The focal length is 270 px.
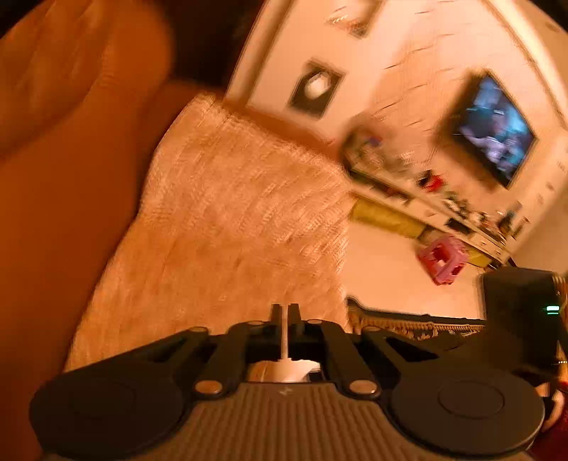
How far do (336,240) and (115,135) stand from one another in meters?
0.600

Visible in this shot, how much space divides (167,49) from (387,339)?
0.816 metres

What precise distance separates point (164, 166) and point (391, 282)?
53.33 inches

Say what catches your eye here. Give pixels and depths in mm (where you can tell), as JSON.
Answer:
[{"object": "thin white lace", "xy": [284, 337]}, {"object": "shoe", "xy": [289, 369]}, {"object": "pink stool", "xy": [442, 261], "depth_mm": 1665}, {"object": "wall television", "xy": [495, 129], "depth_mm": 1516}, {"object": "patterned rug", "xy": [408, 325], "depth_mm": 1223}]

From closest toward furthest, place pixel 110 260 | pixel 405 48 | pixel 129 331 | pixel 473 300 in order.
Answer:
pixel 129 331 < pixel 110 260 < pixel 405 48 < pixel 473 300

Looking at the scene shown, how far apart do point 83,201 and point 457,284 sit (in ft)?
7.703

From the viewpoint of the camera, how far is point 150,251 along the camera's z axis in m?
0.455

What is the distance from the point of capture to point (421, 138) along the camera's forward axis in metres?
1.710

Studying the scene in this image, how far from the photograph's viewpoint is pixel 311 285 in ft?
1.852

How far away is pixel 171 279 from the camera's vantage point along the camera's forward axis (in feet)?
1.422

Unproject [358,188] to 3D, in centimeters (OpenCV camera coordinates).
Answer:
(47.3, -37.8, 163.5)

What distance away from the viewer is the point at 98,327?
1.007 ft

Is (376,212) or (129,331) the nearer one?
(129,331)

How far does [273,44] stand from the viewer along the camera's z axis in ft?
3.967

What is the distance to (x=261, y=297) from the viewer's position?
48.9 cm

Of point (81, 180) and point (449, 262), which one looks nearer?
point (81, 180)

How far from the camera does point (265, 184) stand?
600mm

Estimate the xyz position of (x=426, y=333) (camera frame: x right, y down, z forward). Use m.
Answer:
(0.764, 0.475, 1.226)
